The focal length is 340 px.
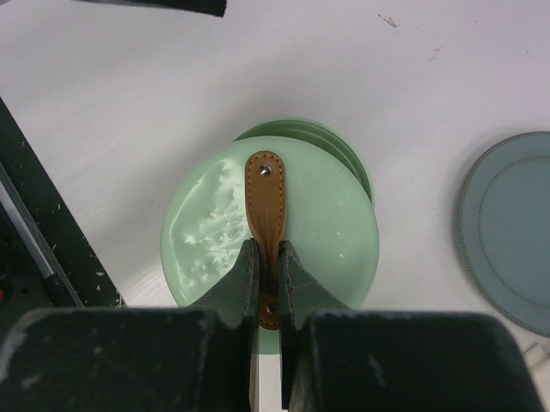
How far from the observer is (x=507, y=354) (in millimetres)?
31

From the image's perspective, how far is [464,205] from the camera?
1.162 feet

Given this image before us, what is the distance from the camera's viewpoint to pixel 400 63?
0.40m

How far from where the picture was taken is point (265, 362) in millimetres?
334

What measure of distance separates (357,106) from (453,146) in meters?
0.12

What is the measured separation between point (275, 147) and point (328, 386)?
0.14m

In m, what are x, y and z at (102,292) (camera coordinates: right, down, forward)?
(-0.183, 0.091, 0.354)

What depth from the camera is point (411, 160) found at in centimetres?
37.9

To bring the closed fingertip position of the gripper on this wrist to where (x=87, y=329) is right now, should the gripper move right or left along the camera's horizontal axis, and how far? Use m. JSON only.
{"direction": "left", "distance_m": 0.017}

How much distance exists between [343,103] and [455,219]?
0.593 ft

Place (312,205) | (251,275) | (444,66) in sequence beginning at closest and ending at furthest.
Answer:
(251,275)
(312,205)
(444,66)

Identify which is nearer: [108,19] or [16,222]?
[16,222]

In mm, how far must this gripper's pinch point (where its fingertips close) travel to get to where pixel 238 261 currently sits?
38

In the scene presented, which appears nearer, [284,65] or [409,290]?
[409,290]

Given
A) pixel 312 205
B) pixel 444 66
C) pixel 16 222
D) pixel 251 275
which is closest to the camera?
pixel 251 275

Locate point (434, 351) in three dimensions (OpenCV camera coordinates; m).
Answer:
(0.015, 0.014, 0.031)

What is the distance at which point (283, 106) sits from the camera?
1.257 ft

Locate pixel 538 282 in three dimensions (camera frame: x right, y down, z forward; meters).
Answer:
(0.279, 0.080, 0.352)

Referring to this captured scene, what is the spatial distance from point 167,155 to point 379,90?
25.5 cm

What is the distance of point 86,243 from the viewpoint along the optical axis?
0.36 m

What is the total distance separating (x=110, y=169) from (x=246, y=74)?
0.19 metres

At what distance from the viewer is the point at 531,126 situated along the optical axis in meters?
0.39

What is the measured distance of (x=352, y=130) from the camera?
382mm

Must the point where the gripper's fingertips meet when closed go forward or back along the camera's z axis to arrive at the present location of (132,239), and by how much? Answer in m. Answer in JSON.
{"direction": "forward", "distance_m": 0.199}

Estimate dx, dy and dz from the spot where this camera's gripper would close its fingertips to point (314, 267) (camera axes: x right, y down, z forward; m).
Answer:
(0.020, 0.011, 0.003)

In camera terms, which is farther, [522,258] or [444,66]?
[444,66]

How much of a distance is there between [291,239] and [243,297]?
0.07m
